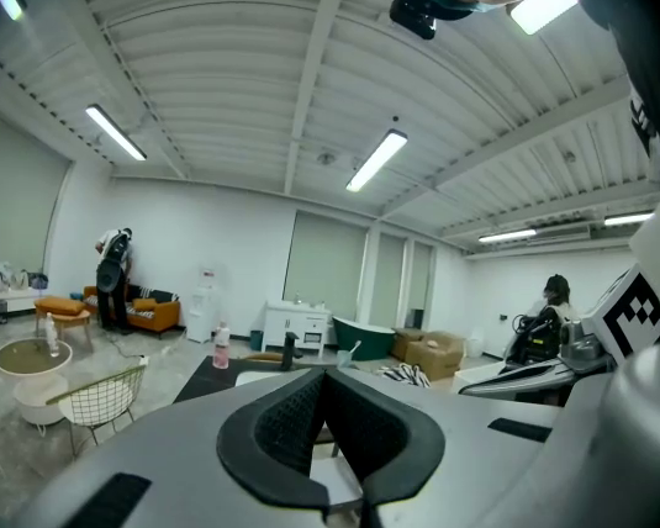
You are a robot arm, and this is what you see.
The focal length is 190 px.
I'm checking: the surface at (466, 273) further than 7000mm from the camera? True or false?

false

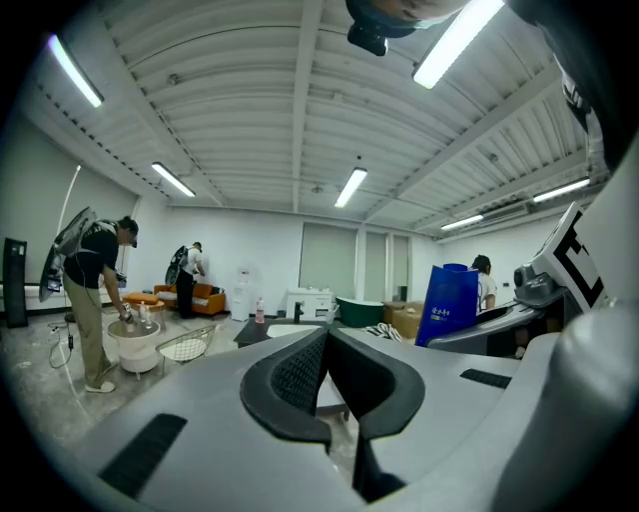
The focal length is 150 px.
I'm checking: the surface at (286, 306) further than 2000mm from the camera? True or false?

true

